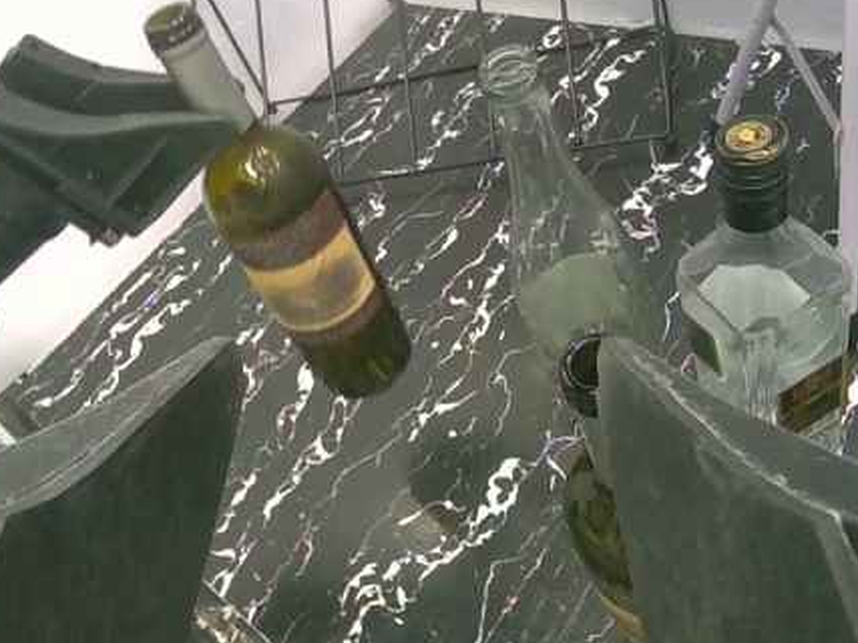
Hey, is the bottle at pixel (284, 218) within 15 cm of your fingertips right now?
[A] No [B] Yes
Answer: A
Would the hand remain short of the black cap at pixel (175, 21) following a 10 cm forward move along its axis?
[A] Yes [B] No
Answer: A
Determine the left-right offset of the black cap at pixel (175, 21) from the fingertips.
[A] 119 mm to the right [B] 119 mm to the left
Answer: B
